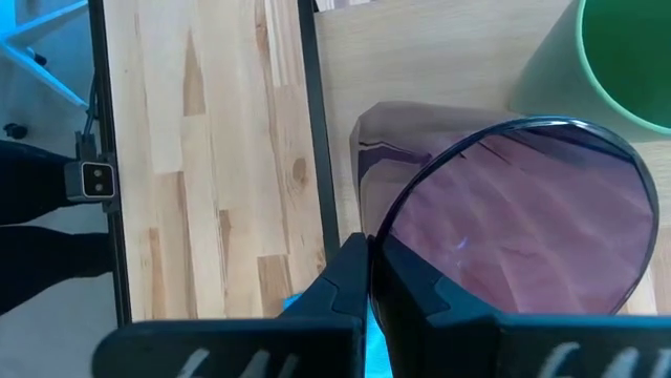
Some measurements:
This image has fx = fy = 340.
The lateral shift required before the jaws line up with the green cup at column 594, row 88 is 0.088 metres right.
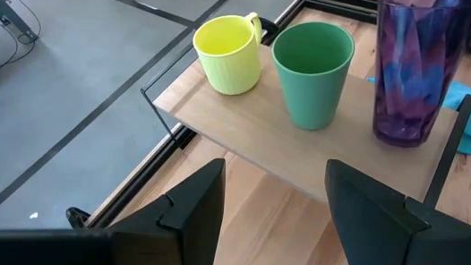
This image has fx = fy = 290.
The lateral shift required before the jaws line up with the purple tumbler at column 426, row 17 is 0.127 metres right.
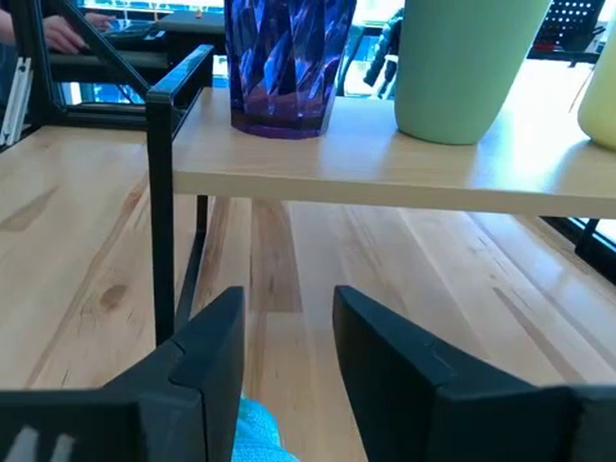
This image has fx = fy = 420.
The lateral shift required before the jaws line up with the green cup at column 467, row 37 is 0.102 metres right.
